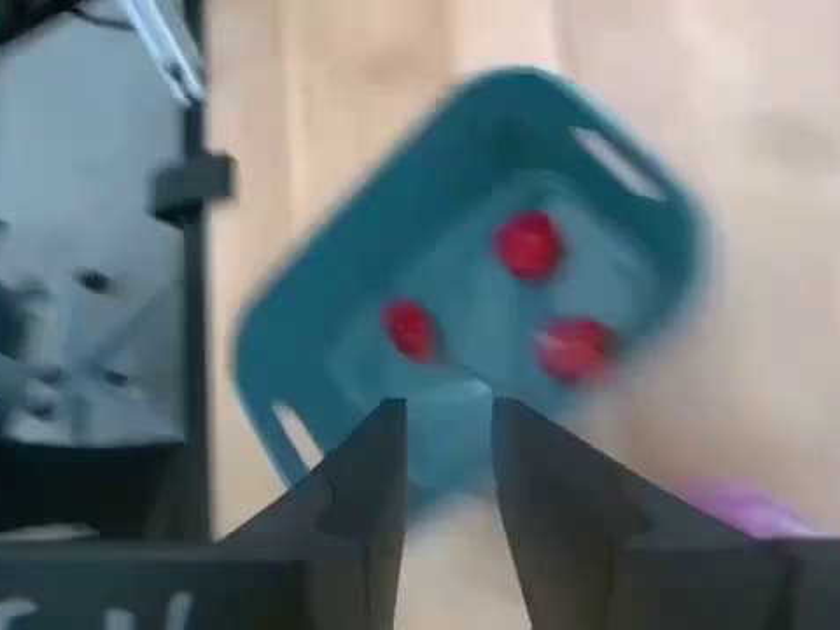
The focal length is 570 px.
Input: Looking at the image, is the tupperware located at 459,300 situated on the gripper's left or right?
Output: Looks like right.
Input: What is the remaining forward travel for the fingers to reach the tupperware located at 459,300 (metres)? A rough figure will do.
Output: Approx. 0.13 metres.
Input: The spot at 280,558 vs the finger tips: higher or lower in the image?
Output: In the image, the spot at 280,558 appears lower than the finger tips.
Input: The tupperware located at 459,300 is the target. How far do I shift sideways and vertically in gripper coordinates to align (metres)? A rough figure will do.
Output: The gripper should go 0.01 metres to the right and 0.02 metres down.
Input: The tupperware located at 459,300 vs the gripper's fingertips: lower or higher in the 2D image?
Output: In the 2D image, the tupperware located at 459,300 appears higher than the gripper's fingertips.
